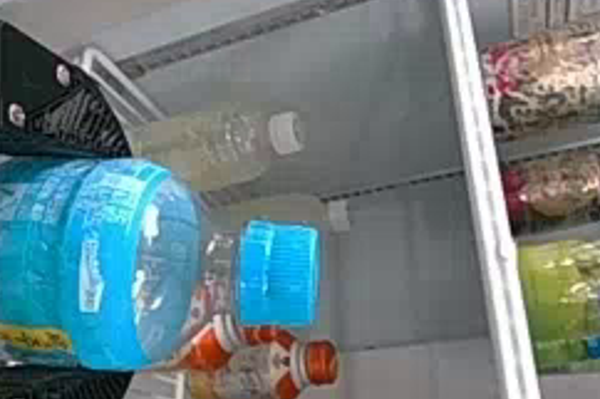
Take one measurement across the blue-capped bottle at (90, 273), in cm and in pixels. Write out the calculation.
Actual size ≈ 5.8 cm
Endpoints: (90, 162), (90, 368)
Size in pixels = 368 - 162 = 206 px
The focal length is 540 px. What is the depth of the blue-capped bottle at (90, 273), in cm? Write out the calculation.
Depth = focal length * actual size / size in pixels = 540 * 5.8 / 206 = 15.2 cm
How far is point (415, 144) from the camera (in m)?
0.570
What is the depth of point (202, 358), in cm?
34.8
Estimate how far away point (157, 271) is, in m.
0.152
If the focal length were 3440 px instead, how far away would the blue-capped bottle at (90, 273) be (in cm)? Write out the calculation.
Depth = focal length * actual size / size in pixels = 3440 * 5.8 / 206 = 96.9 cm
